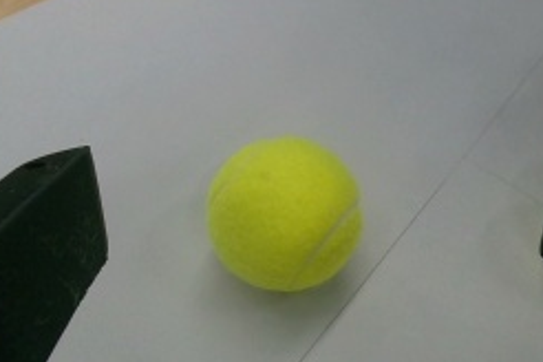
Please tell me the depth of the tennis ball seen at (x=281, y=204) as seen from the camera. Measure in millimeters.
179 millimeters

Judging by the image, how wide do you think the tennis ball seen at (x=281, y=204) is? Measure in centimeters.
6.1 centimeters

